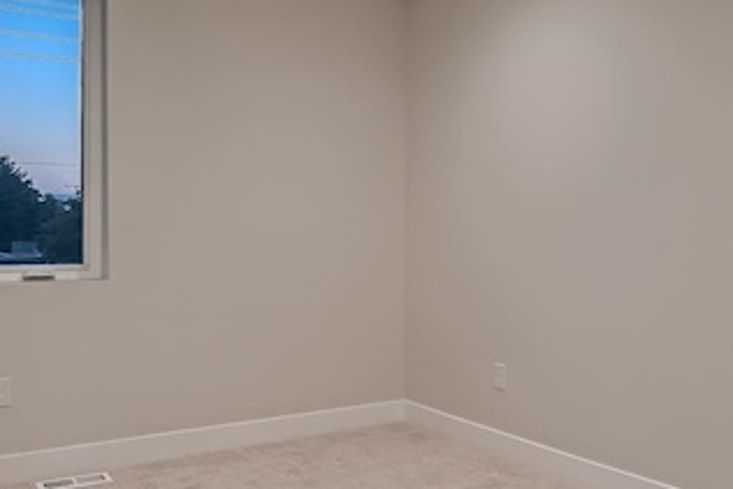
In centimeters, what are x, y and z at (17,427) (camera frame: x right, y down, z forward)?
(-151, 79, 356)

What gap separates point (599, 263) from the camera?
11.2 feet

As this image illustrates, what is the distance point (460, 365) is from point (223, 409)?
4.03ft

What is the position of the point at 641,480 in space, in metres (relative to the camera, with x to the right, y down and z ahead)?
(1.10, 0.94, 3.20)

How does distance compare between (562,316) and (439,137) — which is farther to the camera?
(439,137)

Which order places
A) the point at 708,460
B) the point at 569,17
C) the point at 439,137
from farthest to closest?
the point at 439,137
the point at 569,17
the point at 708,460

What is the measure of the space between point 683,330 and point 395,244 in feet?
6.26

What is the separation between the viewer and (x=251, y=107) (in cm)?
410

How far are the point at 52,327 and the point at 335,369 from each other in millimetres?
1476

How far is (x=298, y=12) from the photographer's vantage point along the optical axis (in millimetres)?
4225

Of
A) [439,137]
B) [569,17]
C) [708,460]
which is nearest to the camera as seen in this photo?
[708,460]

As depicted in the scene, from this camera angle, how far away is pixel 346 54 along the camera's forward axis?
4.40 metres

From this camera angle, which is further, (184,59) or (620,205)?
(184,59)

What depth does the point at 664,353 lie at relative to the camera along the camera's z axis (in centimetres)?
312

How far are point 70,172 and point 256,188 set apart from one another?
2.90 ft

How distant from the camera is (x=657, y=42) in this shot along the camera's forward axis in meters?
3.13

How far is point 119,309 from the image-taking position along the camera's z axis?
3.78 m

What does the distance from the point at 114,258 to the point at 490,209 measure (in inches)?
71.2

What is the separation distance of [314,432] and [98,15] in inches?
91.9

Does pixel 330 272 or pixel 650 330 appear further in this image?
pixel 330 272

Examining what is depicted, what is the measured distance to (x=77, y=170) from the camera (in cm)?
379

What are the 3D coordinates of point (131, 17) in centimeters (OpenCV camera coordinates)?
(-109, -105, 375)

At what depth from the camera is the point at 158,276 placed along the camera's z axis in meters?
3.87
